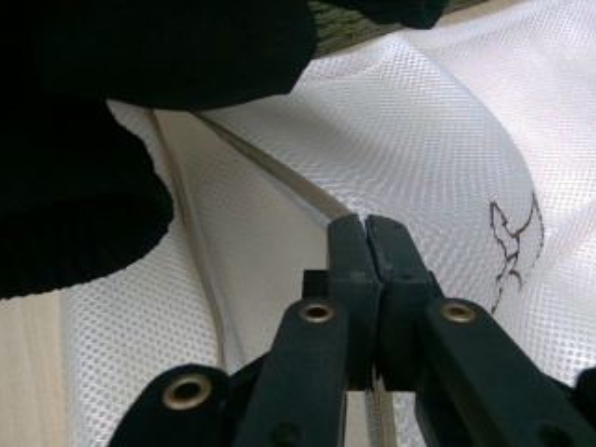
Find the distance between the spot at pixel (92, 395) and the camera. I need it in m.
0.199 meters

How far is the spot at pixel (140, 293) from where the picture was taken in m?
0.224 meters

If I'm looking through this camera, how far away is the spot at pixel (181, 144) in m?
0.252 meters

Distance of the spot at pixel (388, 69) relative to the spot at pixel (92, 395) in m?
0.271 meters

Quick one: the spot at pixel (522, 358) or the spot at pixel (84, 343), which is farther out from the camera?
The spot at pixel (84, 343)

What depth does the camera see the spot at pixel (388, 69) at in m?
0.293 meters

